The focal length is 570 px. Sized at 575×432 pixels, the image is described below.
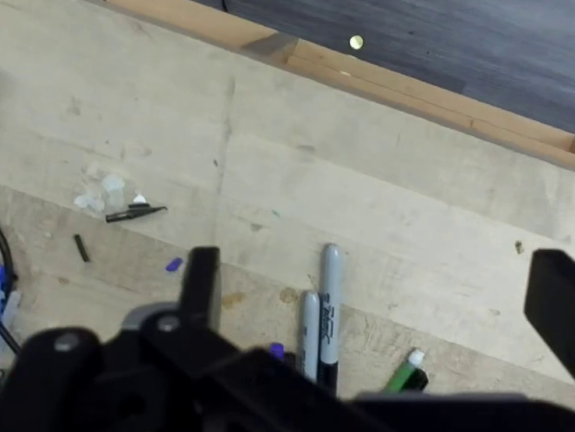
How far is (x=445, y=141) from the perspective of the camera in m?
0.355

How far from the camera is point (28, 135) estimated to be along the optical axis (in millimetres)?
376

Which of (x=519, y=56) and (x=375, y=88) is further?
(x=519, y=56)

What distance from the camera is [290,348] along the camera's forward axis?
41.2 centimetres

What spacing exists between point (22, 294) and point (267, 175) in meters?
0.206

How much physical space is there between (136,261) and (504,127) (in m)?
0.964

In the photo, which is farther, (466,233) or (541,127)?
(541,127)

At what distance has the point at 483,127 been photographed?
1.156 meters

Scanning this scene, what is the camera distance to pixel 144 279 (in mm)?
404

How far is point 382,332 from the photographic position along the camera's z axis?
40.1cm

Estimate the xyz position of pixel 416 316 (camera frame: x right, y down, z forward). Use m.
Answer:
(0.088, 0.069, 0.395)

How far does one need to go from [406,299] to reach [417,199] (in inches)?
2.80

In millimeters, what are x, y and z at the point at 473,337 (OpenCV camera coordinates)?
(127, 83, 397)

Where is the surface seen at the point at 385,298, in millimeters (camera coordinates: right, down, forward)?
(66, 56, 393)

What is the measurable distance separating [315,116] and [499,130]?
91.2cm

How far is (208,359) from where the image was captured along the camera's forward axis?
101mm

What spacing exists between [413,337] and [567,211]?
0.129m

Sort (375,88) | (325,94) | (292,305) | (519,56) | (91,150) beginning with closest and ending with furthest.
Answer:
(325,94) < (91,150) < (292,305) < (375,88) < (519,56)

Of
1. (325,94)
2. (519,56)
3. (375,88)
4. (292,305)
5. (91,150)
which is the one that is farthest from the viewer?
(519,56)

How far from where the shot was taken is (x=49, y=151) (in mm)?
379

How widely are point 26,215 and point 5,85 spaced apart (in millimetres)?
89

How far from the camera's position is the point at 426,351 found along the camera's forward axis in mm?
403

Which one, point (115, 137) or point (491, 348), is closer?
point (115, 137)
